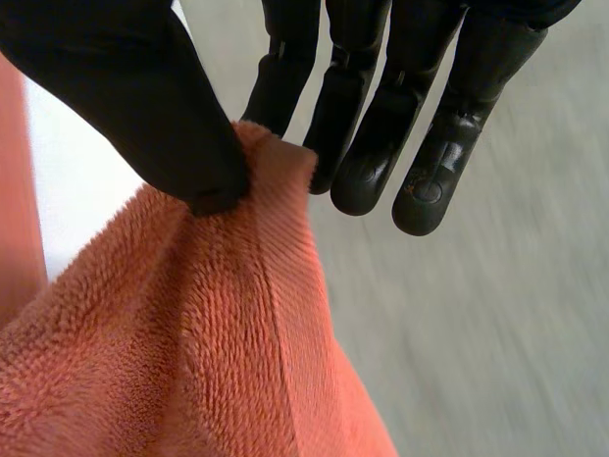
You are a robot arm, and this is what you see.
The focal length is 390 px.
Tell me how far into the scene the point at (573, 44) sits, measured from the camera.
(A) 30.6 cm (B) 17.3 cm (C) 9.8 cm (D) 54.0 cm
(D)
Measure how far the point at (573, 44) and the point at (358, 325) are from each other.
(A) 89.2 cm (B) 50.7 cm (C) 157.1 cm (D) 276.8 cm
(B)
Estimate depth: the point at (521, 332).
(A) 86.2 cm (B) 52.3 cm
(B)
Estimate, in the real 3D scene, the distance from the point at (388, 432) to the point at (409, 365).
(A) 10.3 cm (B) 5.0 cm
(A)
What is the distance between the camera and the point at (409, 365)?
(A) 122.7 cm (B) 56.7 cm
(B)
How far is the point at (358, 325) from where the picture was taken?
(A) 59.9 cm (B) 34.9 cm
(A)
